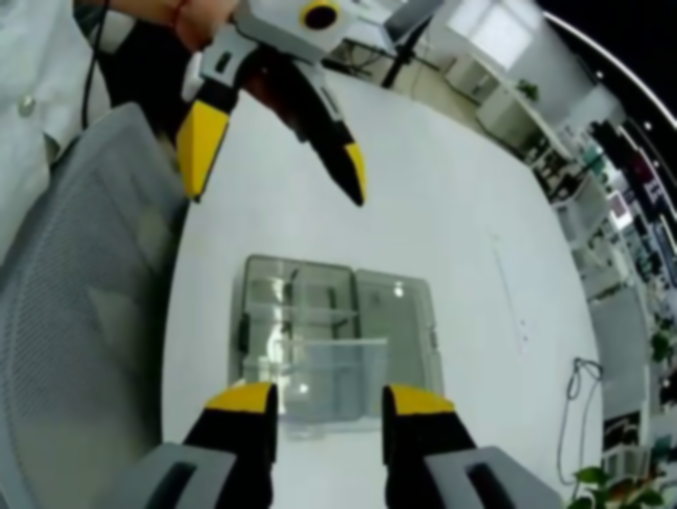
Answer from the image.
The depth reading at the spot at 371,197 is 43.5 cm.
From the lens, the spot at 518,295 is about 48.6 cm away.
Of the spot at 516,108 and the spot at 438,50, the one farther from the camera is the spot at 438,50.
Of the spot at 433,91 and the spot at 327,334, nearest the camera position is the spot at 327,334.
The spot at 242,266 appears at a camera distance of 30.0 cm.
